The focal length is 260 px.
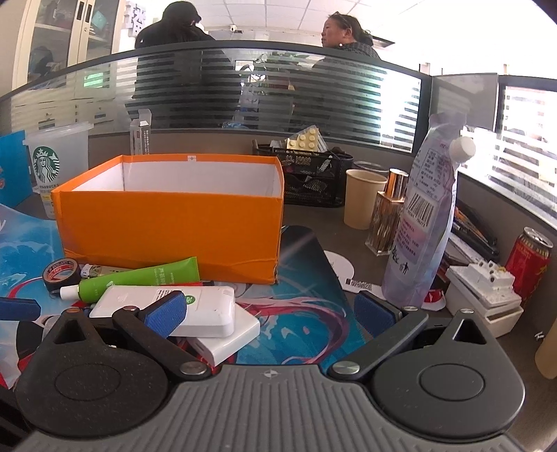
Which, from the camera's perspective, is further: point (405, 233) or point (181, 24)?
point (181, 24)

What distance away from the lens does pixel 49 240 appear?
0.320 m

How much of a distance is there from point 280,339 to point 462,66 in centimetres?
539.5

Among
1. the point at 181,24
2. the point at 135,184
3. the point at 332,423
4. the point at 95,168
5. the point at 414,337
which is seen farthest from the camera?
the point at 181,24

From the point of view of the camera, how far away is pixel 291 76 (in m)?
0.511

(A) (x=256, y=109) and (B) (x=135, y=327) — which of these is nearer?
(B) (x=135, y=327)

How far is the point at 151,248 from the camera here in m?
0.267

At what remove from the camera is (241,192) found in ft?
1.454

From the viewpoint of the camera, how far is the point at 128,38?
1.610m

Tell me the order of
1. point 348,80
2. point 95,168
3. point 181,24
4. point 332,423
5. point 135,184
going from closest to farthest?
point 332,423, point 95,168, point 135,184, point 348,80, point 181,24

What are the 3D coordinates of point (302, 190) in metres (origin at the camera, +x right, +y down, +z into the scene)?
(0.069, -0.084, 0.529)

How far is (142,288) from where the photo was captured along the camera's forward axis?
21.5 centimetres

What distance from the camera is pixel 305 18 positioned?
310.2 centimetres

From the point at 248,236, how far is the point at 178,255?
0.080 m

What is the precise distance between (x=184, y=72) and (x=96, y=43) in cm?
110.1

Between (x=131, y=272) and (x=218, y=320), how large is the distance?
11.5 centimetres

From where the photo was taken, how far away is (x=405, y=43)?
3269mm

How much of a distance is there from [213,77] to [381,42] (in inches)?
194.33

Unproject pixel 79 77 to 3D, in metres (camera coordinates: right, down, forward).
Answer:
(-0.526, -0.430, 0.481)

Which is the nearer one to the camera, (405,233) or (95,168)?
(405,233)

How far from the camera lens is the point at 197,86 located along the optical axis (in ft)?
1.711

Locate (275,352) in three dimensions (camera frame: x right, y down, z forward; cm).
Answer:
(0.6, 10.5, 20.7)

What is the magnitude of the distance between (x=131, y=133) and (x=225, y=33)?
4539mm
